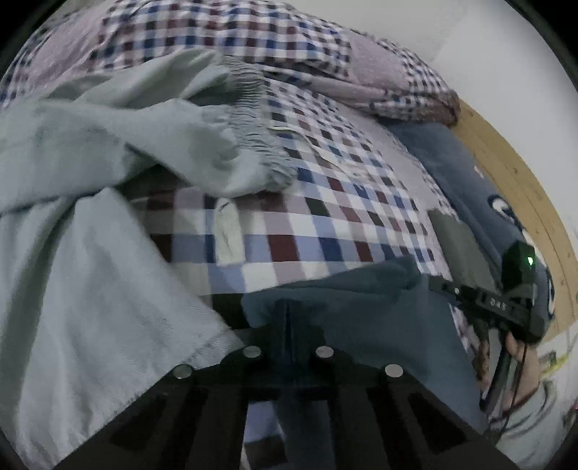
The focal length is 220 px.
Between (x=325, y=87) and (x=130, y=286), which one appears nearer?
(x=130, y=286)

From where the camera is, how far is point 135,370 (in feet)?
0.260

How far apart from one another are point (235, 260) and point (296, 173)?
0.333 ft

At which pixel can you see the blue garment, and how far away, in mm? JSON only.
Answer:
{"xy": [365, 311], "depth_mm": 166}

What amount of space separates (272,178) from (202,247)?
7.8 centimetres

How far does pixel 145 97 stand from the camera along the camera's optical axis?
156 mm

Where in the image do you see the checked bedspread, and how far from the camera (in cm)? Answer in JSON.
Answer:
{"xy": [307, 231], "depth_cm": 20.0}

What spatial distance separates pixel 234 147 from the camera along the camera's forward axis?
0.169m

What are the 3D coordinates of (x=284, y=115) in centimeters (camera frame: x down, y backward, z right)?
(-22.6, -32.3, -0.1)

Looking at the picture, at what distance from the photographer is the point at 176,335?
0.340 ft

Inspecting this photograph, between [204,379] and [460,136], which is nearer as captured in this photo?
[204,379]

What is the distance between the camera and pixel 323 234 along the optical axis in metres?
0.209

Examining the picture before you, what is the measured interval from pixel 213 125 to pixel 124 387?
0.216 metres

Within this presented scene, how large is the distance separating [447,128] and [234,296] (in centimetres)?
107.7

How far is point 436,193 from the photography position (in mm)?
539

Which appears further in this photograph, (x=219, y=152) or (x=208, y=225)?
(x=208, y=225)

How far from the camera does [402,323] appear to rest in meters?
0.175

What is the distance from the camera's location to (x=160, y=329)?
0.102 metres

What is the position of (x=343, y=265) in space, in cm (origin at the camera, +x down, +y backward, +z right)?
(1.4, -20.2, 5.4)

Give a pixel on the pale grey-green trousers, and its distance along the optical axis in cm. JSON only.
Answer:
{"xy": [108, 253], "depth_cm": 10.5}
